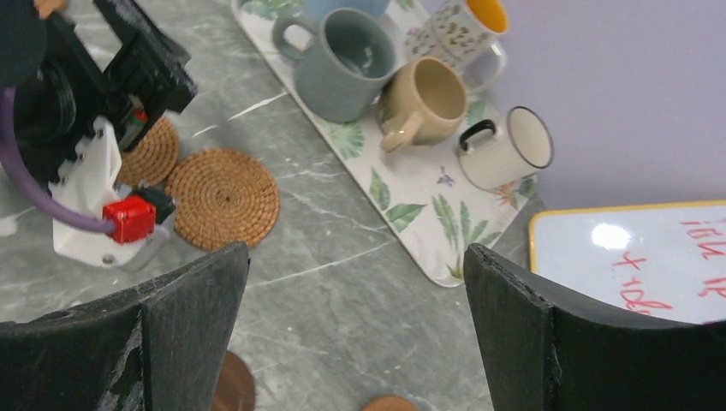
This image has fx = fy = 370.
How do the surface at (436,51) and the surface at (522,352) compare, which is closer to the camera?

the surface at (522,352)

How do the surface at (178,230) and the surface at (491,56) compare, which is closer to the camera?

the surface at (178,230)

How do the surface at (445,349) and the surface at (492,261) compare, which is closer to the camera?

the surface at (492,261)

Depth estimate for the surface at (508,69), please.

56.6 centimetres

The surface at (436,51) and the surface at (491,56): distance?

7.6 centimetres

